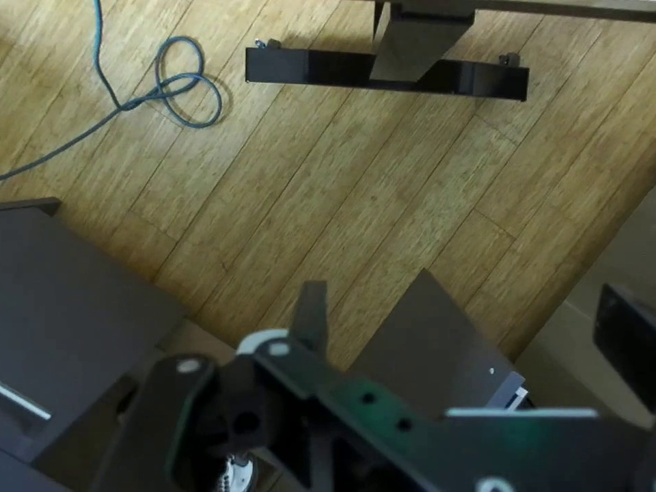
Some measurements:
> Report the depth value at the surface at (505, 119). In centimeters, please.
119.0 centimeters
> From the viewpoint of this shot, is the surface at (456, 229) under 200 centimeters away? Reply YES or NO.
YES
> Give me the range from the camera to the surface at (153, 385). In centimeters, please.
10.5 centimeters
